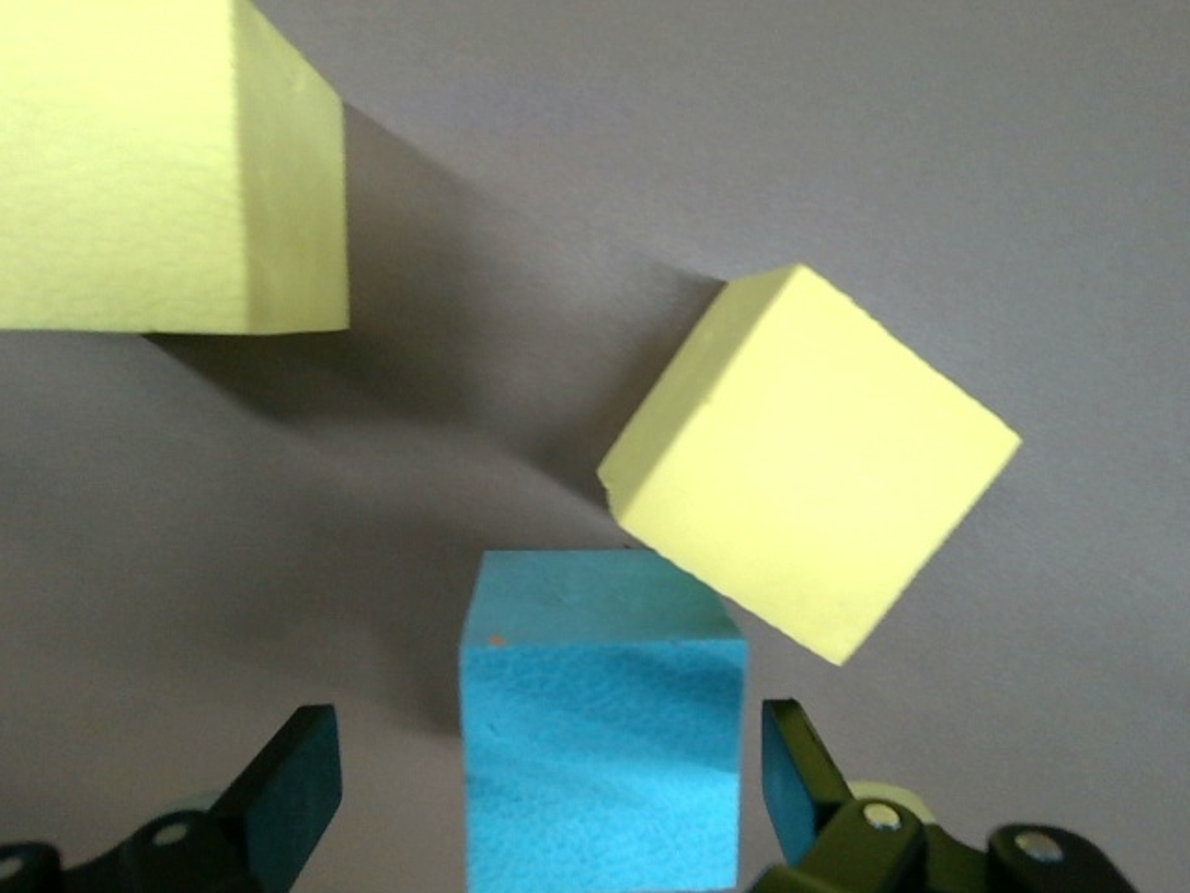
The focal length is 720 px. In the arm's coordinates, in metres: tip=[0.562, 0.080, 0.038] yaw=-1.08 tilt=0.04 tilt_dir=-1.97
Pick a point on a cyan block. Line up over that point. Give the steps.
Cyan block: pixel (599, 728)
Spot straight below the gripper: (551, 711)
Error right in the picture ≈ 0.010 m
Error up in the picture ≈ 0.006 m (measured in the arm's xy plane; from this camera angle, the point appears below the landing spot)
Picture right, in the arm's axes = (cos(yaw), sin(yaw)) = (cos(-1.08), sin(-1.08)) = (0.471, -0.882)
Picture up, in the arm's axes = (-sin(yaw), cos(yaw)) = (0.882, 0.471)
Move = error right · picture right + error up · picture up = 0.010 · (0.471, -0.882) + 0.006 · (0.882, 0.471) = (0.010, -0.006) m
New position = tip + move = (0.562, 0.080) + (0.010, -0.006) = (0.572, 0.074) m
Distance to move = √(0.010² + (-0.006)²) = 0.012 m
Lined up before the move (within 0.02 m)? 0.012 < 0.02, so yes
